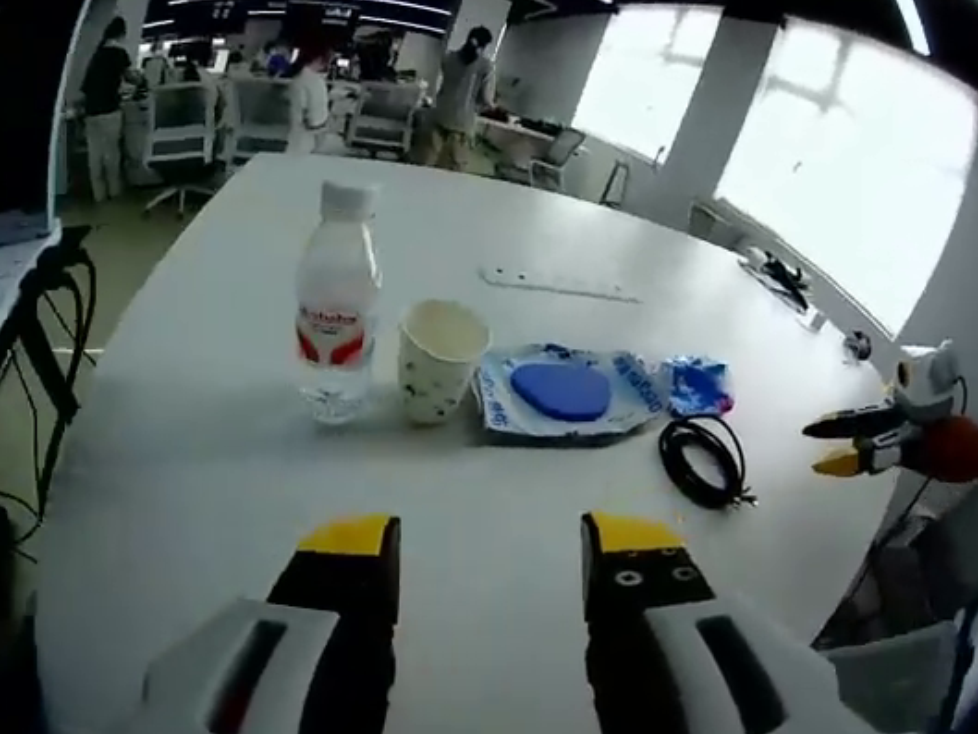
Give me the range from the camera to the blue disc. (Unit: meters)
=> 0.363 m
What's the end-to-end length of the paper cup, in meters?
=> 0.095 m
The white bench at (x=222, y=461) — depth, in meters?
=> 0.217 m
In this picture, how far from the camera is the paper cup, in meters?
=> 0.250 m
